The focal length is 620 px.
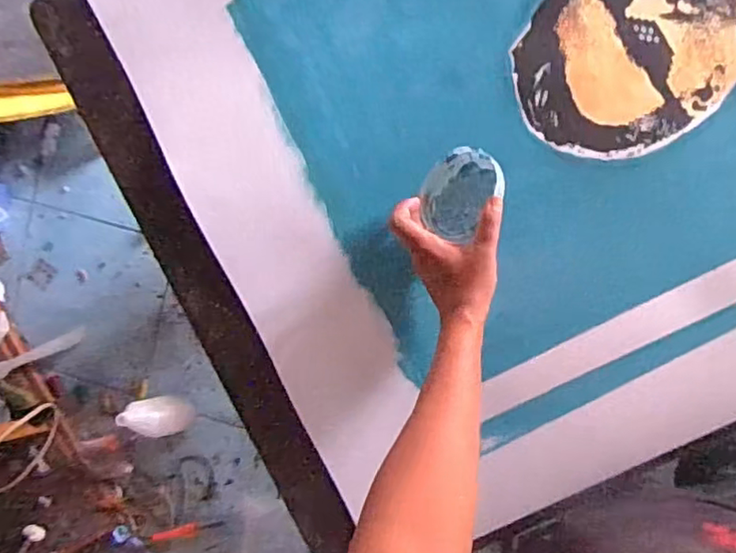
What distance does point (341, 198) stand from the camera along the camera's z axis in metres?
0.68

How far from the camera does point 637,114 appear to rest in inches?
24.04

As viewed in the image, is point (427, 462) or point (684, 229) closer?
point (427, 462)

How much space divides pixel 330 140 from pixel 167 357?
1.01 metres

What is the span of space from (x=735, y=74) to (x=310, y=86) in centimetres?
43.0

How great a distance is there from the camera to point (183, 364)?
1527mm

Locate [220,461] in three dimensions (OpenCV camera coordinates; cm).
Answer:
(-35.5, 46.2, 153.7)

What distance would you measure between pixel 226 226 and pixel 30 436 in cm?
113.2

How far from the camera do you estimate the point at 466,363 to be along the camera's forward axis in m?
0.54

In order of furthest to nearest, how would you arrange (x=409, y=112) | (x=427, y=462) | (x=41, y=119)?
1. (x=41, y=119)
2. (x=409, y=112)
3. (x=427, y=462)

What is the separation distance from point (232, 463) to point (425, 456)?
1.18m

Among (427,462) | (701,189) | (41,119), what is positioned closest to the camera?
(427,462)

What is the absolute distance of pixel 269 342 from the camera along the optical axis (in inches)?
27.75

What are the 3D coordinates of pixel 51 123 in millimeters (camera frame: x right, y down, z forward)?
(-727, -342, 1632)

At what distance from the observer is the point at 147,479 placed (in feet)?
5.12

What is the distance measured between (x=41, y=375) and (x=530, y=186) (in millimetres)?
1433

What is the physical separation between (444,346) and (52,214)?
1367mm

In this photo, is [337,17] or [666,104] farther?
[337,17]

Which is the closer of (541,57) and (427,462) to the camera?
(427,462)

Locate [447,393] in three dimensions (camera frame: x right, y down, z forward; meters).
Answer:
(0.069, 0.101, 0.518)

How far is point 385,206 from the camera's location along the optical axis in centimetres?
66.3

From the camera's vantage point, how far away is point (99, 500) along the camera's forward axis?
5.061 feet

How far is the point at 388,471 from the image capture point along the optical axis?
45.8 cm
